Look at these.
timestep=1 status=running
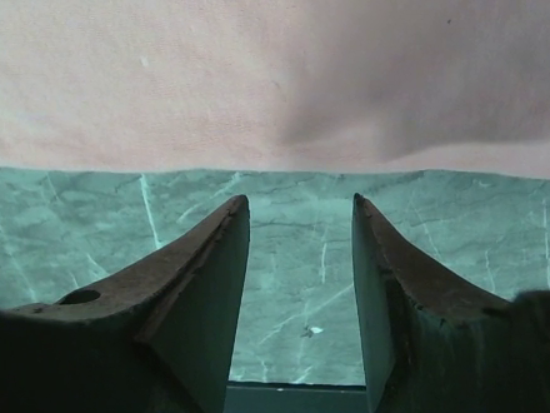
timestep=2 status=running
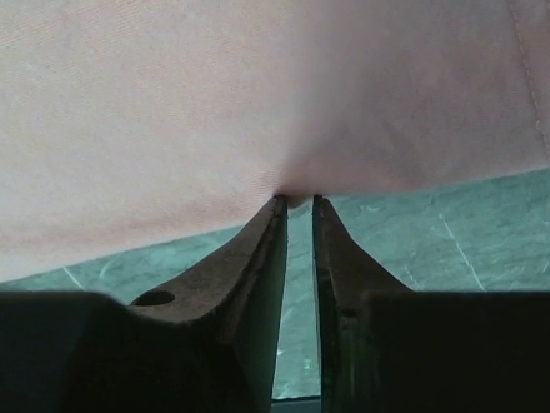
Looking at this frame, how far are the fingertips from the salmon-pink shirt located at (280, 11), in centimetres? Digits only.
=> 6.3
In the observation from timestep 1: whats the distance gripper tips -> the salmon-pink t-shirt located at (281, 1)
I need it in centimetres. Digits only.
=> 6.0
